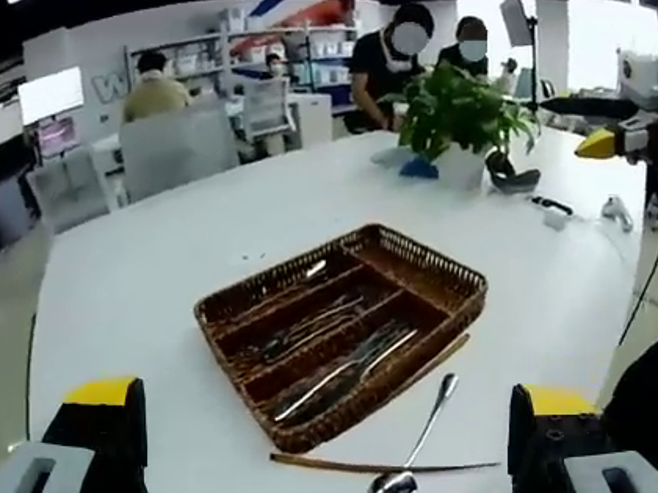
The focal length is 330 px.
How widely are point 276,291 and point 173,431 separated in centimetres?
26.9

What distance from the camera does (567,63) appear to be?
3.212 m

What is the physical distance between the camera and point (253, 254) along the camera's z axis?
2.089 feet

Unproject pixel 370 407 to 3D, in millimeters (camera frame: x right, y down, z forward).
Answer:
(45, 180, 336)

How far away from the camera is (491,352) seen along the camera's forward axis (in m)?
0.382

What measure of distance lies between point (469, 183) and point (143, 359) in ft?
2.790

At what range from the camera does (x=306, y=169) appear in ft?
3.398

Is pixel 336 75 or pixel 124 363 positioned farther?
pixel 336 75

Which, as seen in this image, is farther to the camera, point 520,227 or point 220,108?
point 220,108

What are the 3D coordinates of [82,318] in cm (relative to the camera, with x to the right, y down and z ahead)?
(-45.7, 14.2, 48.0)

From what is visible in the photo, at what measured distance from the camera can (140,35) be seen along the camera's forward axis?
3341mm

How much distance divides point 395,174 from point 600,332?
2.334 feet

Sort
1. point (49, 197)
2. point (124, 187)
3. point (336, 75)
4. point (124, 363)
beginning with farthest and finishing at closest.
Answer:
point (336, 75)
point (124, 187)
point (49, 197)
point (124, 363)

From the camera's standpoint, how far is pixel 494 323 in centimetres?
42.5

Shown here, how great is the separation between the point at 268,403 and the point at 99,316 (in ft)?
1.222

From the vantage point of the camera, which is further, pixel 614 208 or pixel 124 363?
pixel 614 208

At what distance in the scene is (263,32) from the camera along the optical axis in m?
4.114

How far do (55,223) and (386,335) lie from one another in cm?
193.2

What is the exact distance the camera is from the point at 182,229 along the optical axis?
754 millimetres

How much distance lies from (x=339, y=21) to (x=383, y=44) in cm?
428.1

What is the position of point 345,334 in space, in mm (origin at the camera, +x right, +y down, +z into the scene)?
(20, 109, 399)

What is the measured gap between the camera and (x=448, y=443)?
0.943ft

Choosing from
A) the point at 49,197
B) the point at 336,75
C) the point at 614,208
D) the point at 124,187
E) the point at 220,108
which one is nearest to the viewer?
the point at 614,208
